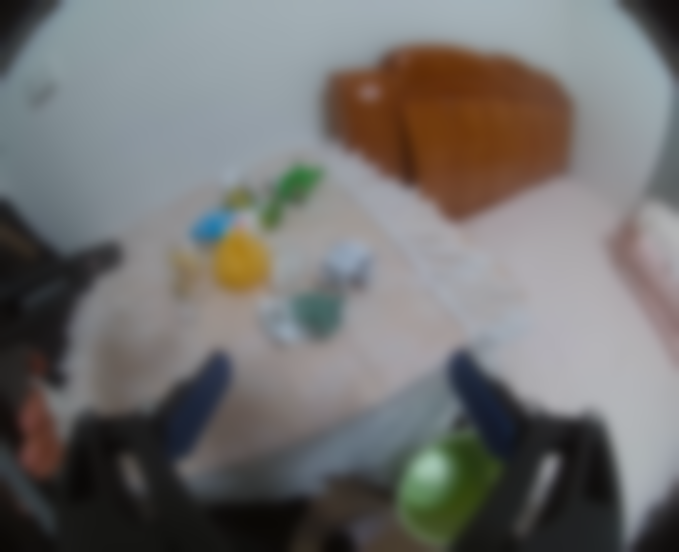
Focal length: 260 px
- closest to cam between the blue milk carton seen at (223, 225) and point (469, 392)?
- point (469, 392)
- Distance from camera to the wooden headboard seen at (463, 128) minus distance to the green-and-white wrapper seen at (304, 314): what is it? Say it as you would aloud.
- thirty-two centimetres
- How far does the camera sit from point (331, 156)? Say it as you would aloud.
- fifty-four centimetres
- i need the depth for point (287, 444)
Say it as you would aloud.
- twenty-one centimetres
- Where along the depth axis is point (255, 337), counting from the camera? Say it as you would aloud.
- twenty-nine centimetres
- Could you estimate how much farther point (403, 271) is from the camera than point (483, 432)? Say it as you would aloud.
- twenty-six centimetres
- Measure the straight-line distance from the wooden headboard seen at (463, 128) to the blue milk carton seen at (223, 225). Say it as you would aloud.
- sixty-six centimetres
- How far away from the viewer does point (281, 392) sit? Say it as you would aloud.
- twenty-five centimetres
